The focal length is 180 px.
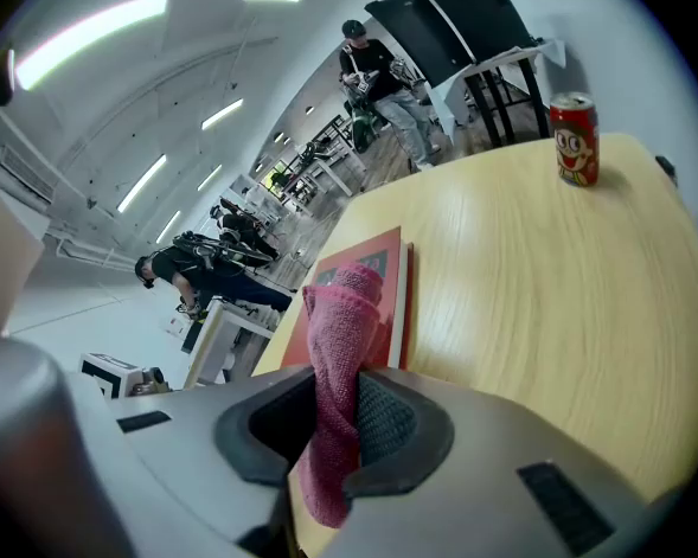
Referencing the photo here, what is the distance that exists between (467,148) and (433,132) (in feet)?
3.053

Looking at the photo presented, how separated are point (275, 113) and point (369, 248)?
18.397 ft

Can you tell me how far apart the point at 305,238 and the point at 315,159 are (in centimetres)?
121.0

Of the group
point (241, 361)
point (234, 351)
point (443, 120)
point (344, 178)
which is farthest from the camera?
point (344, 178)

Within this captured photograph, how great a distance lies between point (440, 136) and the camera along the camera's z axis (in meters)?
1.684

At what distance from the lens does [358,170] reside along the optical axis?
2.879 m

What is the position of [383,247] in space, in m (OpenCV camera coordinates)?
(0.043, -0.040, 0.218)

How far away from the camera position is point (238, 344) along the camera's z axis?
2379 millimetres

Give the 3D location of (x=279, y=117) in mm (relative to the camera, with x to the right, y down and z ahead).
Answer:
(-1812, -4266, 3501)

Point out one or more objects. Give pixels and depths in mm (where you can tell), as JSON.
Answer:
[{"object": "can", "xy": [575, 140]}, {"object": "book", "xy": [389, 300], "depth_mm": 172}, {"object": "cloth", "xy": [344, 364], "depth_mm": 74}]

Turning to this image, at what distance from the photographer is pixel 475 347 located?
5.09 inches

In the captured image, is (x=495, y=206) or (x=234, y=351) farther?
(x=234, y=351)

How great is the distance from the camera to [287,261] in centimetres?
277.8

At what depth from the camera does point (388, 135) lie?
2928mm

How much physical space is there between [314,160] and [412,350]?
2.551m

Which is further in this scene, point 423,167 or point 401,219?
point 423,167

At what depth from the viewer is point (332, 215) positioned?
2529 millimetres

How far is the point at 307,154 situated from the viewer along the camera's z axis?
203.5cm
